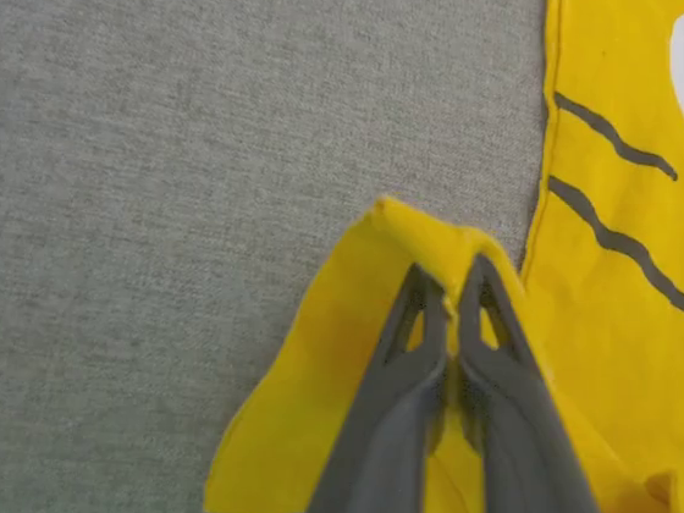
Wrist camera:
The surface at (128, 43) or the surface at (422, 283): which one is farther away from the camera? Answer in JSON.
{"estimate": "surface at (128, 43)"}
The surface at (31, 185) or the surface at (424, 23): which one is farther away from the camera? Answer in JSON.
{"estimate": "surface at (424, 23)"}
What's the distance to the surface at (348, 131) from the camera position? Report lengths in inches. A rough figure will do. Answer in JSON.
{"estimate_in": 6}
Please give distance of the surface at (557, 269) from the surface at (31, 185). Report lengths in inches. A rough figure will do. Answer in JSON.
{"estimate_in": 5}
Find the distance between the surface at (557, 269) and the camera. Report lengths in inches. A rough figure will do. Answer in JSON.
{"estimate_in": 6}
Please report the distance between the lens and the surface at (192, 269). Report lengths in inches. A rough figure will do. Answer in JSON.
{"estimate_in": 6}
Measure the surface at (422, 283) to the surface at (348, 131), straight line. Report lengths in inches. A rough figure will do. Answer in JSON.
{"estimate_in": 3}
